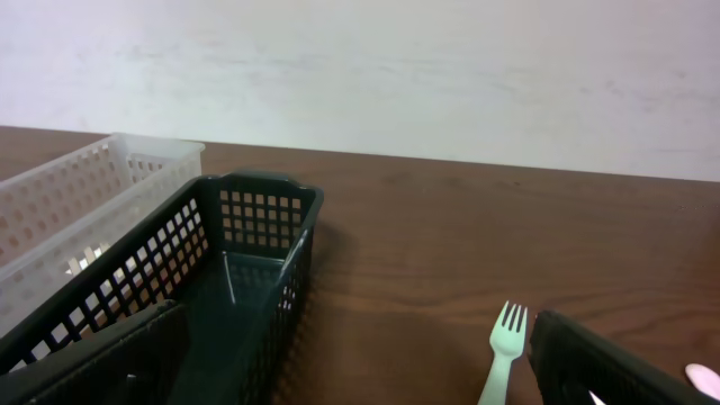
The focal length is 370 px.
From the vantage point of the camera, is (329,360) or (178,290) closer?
(329,360)

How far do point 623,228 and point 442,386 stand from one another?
0.348m

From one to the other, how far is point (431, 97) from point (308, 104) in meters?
0.194

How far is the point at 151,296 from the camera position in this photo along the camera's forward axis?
0.289m

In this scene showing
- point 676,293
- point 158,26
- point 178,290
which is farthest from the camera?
point 158,26

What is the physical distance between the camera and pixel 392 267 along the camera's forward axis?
0.376m

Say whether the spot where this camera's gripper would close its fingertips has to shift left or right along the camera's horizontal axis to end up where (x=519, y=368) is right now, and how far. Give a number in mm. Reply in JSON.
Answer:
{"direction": "right", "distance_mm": 125}

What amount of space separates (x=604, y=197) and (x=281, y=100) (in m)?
0.510

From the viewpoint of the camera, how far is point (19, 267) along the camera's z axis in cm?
23.2

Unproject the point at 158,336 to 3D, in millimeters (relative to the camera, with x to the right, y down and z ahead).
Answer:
(-46, 32, 84)

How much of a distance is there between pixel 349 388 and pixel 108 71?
0.637 metres

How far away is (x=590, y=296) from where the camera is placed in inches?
13.73

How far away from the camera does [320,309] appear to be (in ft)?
1.058

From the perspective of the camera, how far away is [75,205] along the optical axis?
371 mm

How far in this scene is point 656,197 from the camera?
0.529m

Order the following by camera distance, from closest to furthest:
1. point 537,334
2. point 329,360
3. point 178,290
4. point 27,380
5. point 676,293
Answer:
1. point 27,380
2. point 537,334
3. point 329,360
4. point 178,290
5. point 676,293

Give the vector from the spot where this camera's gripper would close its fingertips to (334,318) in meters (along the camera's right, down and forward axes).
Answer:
(-0.019, 0.067, 0.219)

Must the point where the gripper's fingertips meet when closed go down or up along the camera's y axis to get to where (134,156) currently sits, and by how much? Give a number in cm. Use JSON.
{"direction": "up", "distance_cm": 8.5}

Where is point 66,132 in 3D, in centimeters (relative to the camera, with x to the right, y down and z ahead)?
(-53.9, -12.8, 67.2)

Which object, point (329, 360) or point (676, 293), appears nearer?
point (329, 360)

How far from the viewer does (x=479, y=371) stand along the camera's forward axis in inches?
10.82

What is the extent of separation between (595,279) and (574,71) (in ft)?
1.026

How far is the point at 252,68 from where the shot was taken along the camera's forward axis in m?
0.568

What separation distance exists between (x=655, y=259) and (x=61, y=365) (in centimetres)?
51.4

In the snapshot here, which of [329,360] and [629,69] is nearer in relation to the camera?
[329,360]

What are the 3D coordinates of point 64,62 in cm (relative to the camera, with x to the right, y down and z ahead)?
(-48.8, -23.2, 60.4)

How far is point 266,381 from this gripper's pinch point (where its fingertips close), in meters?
0.187
